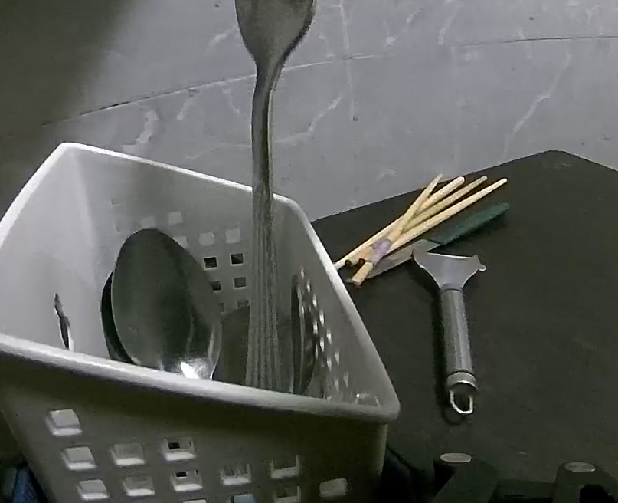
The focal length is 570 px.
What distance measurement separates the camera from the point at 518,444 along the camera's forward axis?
0.886 feet

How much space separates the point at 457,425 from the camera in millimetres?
286

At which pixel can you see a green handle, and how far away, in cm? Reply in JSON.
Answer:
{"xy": [472, 221], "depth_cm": 48.7}

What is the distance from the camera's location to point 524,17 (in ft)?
1.880

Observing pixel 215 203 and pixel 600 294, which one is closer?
pixel 215 203

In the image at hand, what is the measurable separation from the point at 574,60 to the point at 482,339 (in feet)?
1.570

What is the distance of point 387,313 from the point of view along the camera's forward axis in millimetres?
380

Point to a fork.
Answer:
(265, 85)

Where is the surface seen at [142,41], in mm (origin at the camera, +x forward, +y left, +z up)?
(382, 115, 153)

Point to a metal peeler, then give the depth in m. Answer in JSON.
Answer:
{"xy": [452, 319], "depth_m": 0.349}

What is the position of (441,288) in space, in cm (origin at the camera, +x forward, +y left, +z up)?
(38.4, -9.1, -2.4)

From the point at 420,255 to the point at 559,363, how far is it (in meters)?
0.143

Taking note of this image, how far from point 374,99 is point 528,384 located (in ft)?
0.974

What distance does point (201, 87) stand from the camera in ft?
1.374

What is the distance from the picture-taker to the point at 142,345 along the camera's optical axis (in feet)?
0.551

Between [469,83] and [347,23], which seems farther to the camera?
[469,83]

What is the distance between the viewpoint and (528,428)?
279 millimetres

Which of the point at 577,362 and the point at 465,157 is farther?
the point at 465,157

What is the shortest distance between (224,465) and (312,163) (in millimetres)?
412

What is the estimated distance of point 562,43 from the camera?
62.3 cm

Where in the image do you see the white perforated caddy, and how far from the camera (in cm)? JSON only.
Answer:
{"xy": [181, 434], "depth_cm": 9.6}
